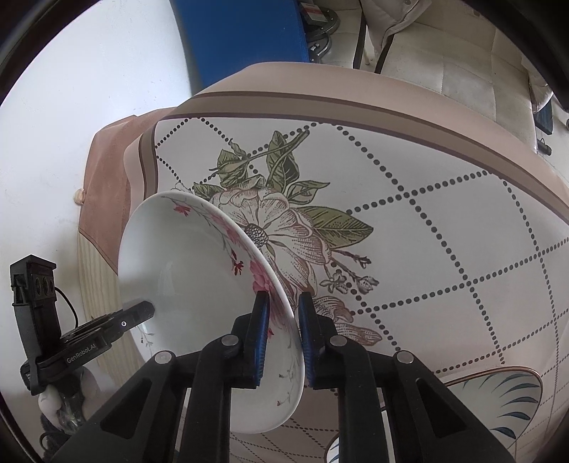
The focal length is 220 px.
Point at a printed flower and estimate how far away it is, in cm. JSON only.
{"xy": [285, 237], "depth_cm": 13.4}
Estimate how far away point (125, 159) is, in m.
0.18
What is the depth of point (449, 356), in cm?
9.3
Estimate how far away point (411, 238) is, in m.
0.10
